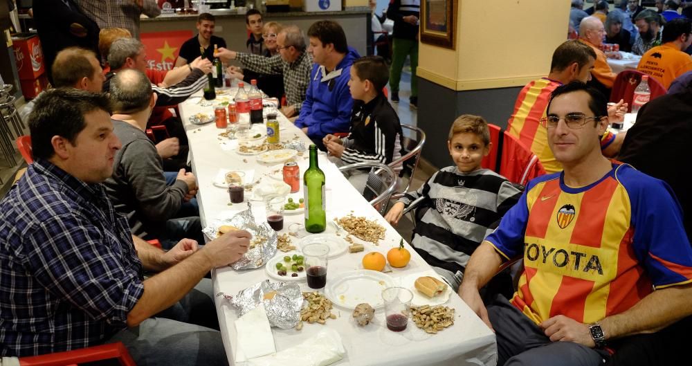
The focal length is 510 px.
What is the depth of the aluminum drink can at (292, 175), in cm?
240.2
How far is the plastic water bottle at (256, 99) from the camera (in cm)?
368.0
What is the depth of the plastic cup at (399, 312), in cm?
143.8
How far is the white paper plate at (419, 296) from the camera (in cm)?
155.8
